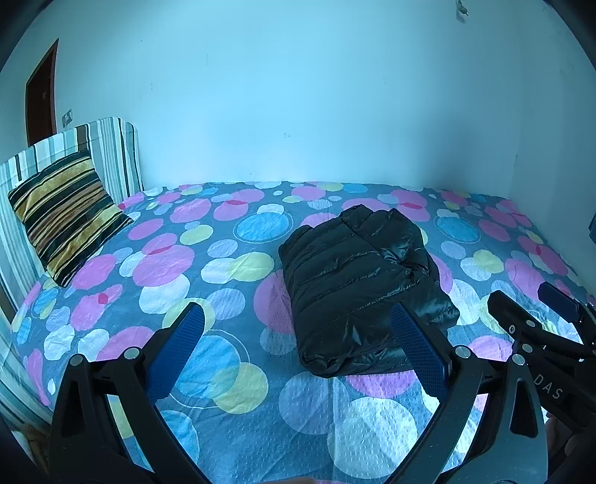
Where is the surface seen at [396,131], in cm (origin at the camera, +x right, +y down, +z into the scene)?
(37.4, -42.1, 75.7)

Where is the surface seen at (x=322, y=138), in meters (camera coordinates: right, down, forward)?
(0.087, -0.389, 0.812)

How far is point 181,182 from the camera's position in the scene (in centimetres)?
96.4

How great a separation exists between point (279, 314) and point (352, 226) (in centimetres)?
19.3

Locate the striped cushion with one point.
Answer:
[67, 212]

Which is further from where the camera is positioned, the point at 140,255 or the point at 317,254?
the point at 140,255

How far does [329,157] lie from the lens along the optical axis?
84.8 centimetres

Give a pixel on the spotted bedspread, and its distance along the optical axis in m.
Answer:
(230,260), 0.504 m

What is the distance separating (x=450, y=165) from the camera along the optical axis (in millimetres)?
787

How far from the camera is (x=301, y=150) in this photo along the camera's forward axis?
84.5 cm

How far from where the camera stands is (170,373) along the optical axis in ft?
0.233

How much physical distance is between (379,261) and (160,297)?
1.335ft

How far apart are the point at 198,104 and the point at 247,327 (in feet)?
2.901

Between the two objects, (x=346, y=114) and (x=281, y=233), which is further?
(x=346, y=114)

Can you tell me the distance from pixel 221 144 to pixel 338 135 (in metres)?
0.474

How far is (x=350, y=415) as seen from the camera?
8.31 inches

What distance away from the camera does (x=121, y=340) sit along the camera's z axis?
288mm

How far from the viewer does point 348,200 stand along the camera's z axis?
0.736 meters

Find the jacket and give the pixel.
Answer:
(357, 286)
